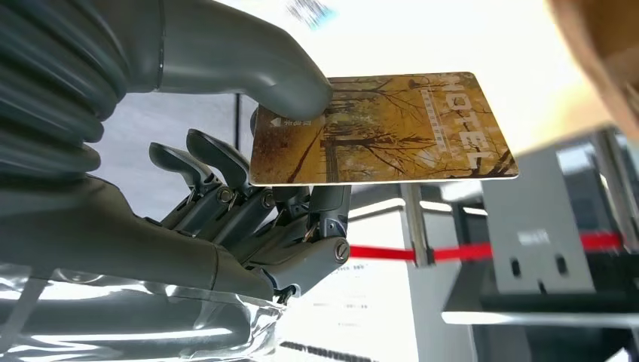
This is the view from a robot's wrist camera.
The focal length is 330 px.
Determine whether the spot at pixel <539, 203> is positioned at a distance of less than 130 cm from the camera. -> yes
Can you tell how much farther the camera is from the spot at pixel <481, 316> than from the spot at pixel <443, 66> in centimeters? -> Depth difference is 50 cm.
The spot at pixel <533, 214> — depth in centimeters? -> Its depth is about 80 cm.
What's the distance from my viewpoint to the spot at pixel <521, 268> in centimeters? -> The depth is 78 cm.
